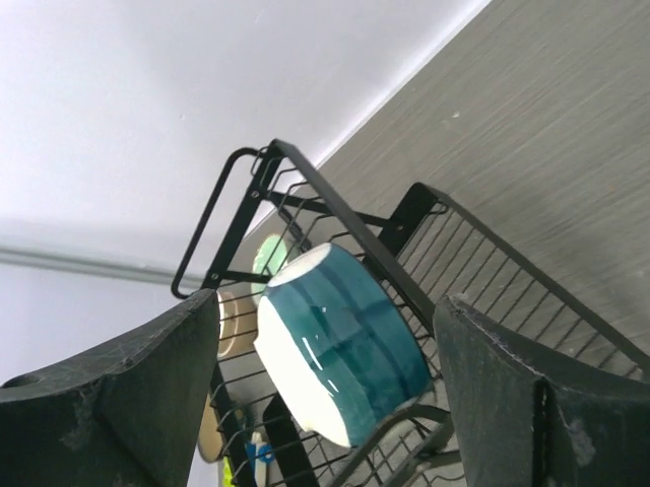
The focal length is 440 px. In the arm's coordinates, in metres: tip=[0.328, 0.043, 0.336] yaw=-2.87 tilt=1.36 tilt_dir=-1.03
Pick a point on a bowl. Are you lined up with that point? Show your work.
Bowl: pixel (341, 357)
Going straight down, the gripper lands at: (643, 360)
Error right in the image: about -0.043 m
Error up in the image: about -0.011 m
Image right, in the arm's axes = (cos(yaw), sin(yaw)) = (cos(-2.87), sin(-2.87)) = (-0.963, -0.268)
Image up, in the arm's axes = (-sin(yaw), cos(yaw)) = (0.268, -0.963)
Move = error right * image right + error up * image up = -0.043 * (-0.963, -0.268) + (-0.011) * (0.268, -0.963) = (0.038, 0.022) m
Target = tip + move = (0.328, 0.043) + (0.038, 0.022) = (0.366, 0.065) m
Distance to move = sqrt(0.038^2 + 0.022^2) = 0.044 m
Lined up (within 0.02 m)? 0.044 >= 0.02, so no
